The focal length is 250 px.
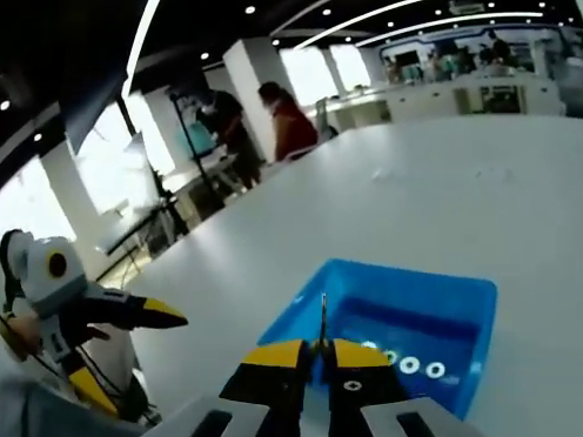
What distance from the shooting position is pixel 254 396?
0.06m

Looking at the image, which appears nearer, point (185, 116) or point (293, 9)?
point (185, 116)

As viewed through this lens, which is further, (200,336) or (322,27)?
(322,27)

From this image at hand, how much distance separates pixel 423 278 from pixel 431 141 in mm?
595

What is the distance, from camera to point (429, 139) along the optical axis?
641 mm

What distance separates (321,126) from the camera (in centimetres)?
189.8

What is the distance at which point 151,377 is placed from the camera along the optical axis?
0.25m

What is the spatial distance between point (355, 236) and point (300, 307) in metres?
0.18

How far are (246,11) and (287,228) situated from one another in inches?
144.52

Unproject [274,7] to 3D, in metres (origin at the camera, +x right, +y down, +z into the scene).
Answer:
(-0.346, -3.109, 2.696)

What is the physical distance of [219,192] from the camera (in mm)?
2457

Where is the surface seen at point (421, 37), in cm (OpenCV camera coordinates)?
(274.1, -404.6, 383.5)

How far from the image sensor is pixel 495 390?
4.12 inches

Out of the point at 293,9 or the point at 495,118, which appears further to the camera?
the point at 293,9

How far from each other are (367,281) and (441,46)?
19.168 ft

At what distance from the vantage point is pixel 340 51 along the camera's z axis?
17.074 feet

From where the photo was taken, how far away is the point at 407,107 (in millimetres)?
2253
